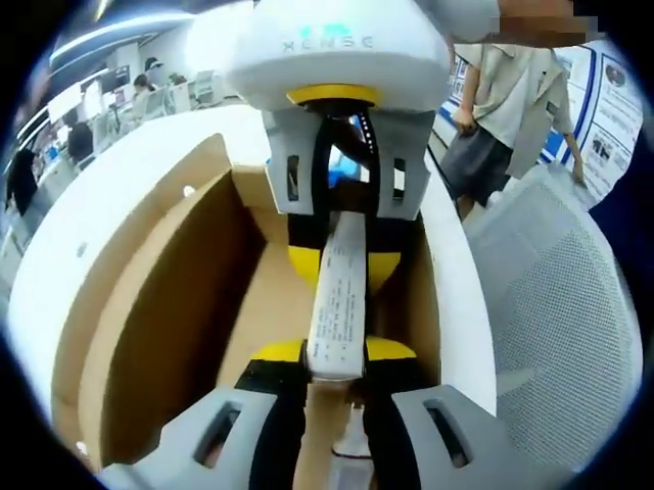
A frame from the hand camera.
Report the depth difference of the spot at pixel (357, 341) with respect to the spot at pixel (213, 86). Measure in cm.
-289
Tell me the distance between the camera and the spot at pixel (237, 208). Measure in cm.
17
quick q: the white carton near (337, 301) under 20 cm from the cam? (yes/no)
Yes
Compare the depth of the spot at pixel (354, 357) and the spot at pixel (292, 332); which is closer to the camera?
spot at pixel (354, 357)
